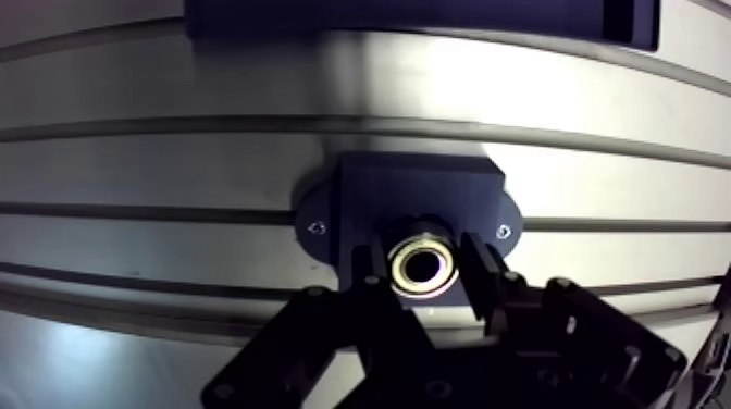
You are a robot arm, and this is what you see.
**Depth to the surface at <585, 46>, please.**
0.178m

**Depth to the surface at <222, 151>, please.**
0.199m

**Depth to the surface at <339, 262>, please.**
0.197m

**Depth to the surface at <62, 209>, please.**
0.214m

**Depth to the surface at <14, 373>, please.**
0.268m

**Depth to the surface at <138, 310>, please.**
0.244m

